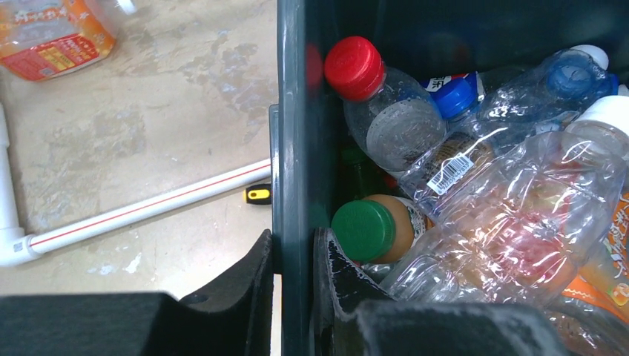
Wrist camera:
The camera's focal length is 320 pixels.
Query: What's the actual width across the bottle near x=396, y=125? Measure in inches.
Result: 2.1 in
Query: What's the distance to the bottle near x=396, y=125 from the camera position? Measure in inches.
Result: 8.2 in
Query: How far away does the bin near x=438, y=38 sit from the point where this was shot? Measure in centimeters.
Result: 23.1 cm
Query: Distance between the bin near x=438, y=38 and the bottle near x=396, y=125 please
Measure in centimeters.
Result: 8.0 cm
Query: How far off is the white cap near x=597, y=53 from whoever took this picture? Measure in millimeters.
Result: 231 mm
